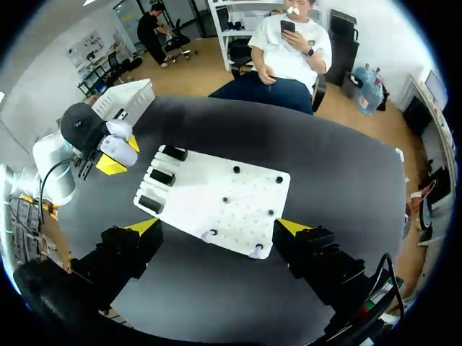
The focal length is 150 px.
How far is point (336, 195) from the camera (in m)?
0.230
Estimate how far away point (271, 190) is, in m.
0.257
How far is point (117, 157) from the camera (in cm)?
13.5
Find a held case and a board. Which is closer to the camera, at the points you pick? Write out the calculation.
Held case: at (119, 150), depth ≈ 13.4 cm
Board: at (216, 195), depth ≈ 27.3 cm
Compare the depths: 13.4 < 27.3
Closer to the camera: held case
